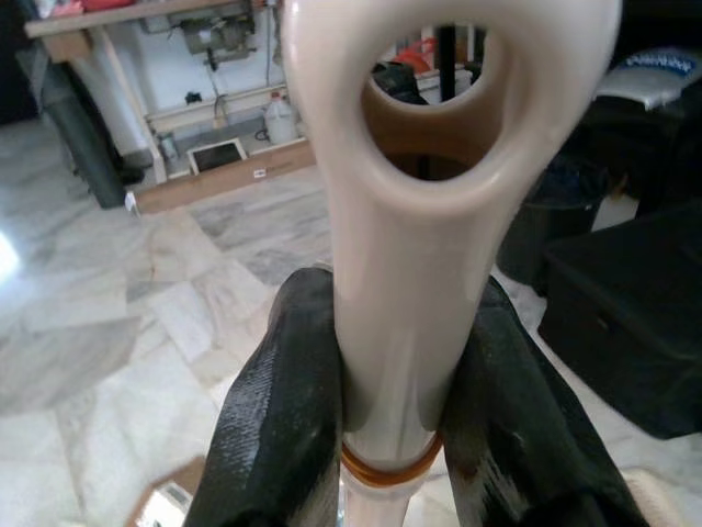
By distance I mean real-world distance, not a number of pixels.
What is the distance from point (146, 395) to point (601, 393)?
3.289 ft

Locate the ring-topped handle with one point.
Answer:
[406, 276]

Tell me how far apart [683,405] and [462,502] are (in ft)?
3.079

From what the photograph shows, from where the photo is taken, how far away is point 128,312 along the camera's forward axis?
1301mm

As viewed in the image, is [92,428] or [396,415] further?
[92,428]

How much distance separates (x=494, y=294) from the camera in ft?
0.277

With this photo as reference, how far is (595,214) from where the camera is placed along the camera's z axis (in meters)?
1.027

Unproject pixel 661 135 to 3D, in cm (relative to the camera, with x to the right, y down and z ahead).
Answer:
(65.6, -26.9, 94.5)

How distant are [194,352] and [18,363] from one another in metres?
0.493

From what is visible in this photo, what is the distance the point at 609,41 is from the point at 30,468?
1223 millimetres

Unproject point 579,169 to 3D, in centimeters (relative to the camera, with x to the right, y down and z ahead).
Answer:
(55.2, -22.6, 108.8)

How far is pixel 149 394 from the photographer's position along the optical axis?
1.050 meters

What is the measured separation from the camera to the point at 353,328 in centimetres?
6.5

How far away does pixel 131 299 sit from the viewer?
4.421ft

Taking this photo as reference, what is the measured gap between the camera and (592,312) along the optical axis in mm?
849

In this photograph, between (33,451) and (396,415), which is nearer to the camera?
(396,415)

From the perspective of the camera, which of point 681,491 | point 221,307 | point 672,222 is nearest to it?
point 681,491

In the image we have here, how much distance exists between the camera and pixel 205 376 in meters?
1.075
